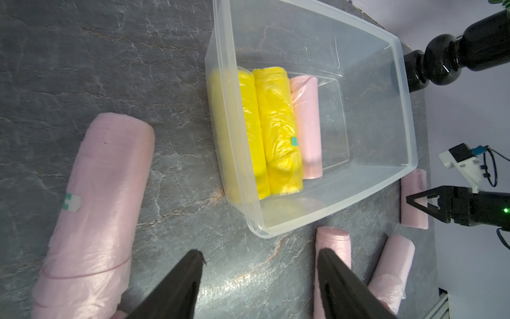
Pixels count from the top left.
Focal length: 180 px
Q: Can you tell me how I should move the hand, sideways, vertically and forward or back, to get to the pink roll at pixel (x=80, y=287)? Answer in inches. A rough figure will do.
A: Left by 5 in; down by 1 in; forward by 0 in.
Q: gripper has to go left to reach the yellow roll at pixel (x=284, y=162)?
A: Nope.
Q: How far should the end effector advance along its axis to be level with the yellow roll at pixel (x=284, y=162)? Answer in inches. A rough figure will do.
A: 5 in.
